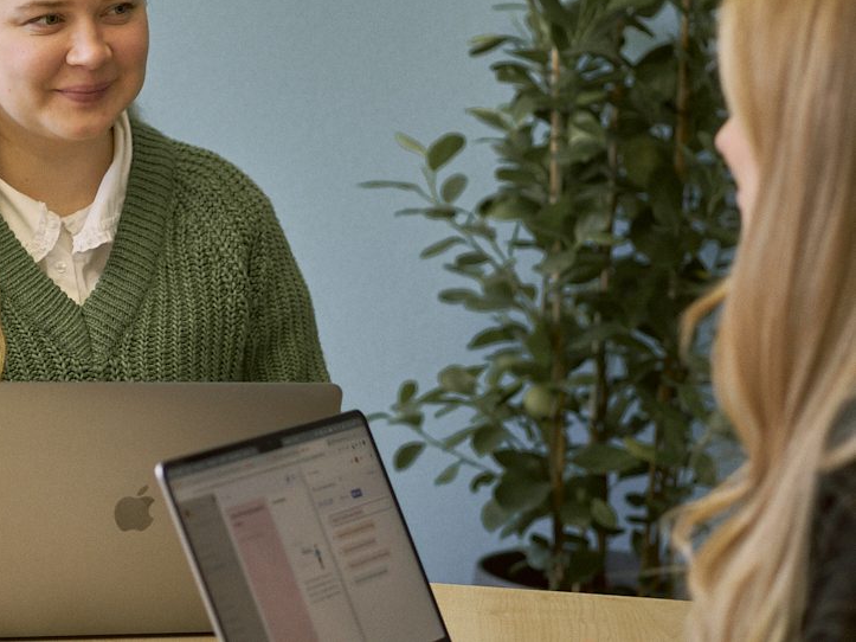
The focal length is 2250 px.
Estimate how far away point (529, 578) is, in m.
2.718
